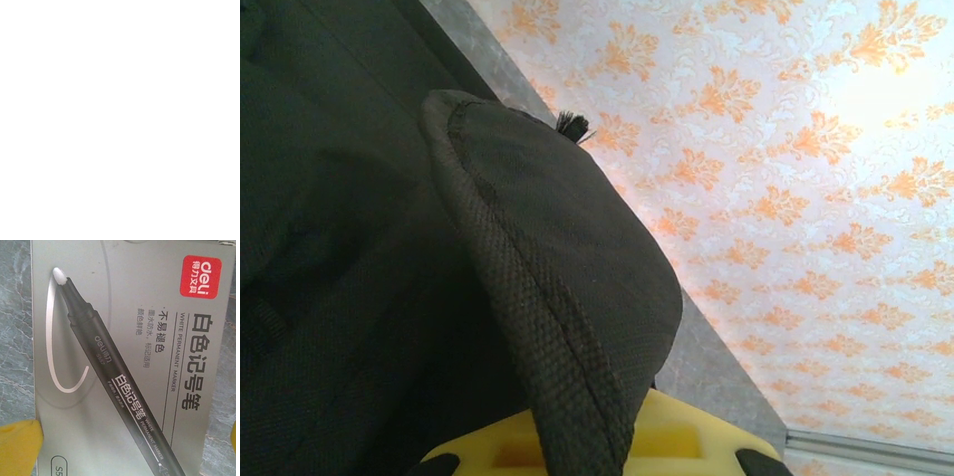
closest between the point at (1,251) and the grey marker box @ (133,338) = The grey marker box @ (133,338)
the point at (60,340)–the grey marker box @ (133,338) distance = 3.4 centimeters
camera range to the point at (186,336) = 8.9 centimeters
